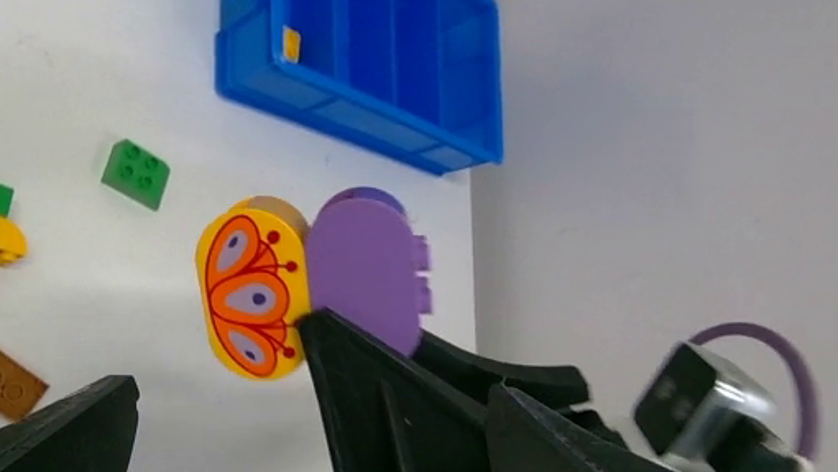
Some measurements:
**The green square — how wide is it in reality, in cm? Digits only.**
4.5

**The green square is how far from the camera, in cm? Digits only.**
46.7

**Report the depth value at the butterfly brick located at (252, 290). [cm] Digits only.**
22.7

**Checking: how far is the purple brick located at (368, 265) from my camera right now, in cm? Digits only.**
22.1

